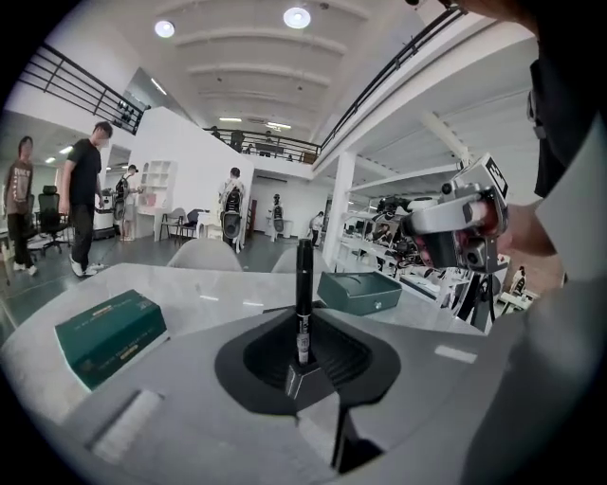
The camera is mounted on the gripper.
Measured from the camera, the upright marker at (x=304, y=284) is 0.10 meters away.
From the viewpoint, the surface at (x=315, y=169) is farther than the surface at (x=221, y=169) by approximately 1.57 meters.
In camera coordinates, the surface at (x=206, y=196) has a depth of 3.00 meters.
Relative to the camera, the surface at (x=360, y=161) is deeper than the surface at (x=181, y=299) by 2.75 meters.
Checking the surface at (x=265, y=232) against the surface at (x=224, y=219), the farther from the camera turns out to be the surface at (x=265, y=232).
